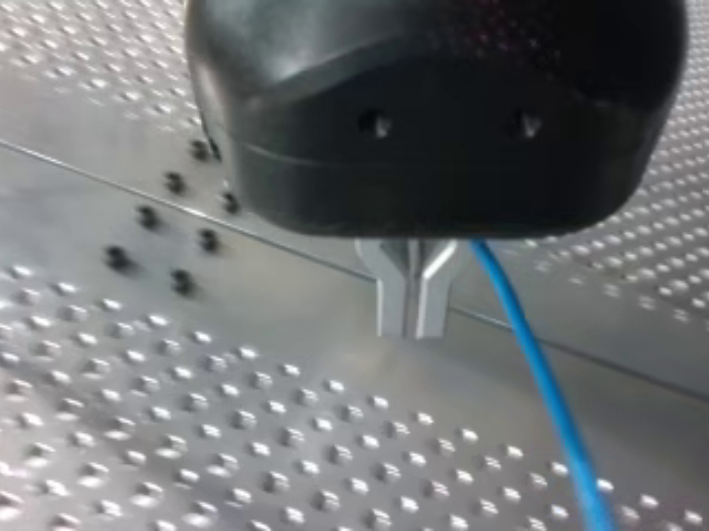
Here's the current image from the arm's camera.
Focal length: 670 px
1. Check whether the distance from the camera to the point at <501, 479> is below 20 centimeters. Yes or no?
No.
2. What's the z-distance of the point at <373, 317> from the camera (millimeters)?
Estimated at 323 millimeters.
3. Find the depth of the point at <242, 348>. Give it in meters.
Around 0.292 meters.
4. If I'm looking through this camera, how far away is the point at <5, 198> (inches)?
Maybe 12.5 inches.
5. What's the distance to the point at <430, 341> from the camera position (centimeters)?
Maybe 32.1 centimeters.
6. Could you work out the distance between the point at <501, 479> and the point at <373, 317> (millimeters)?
It's about 94 millimeters.
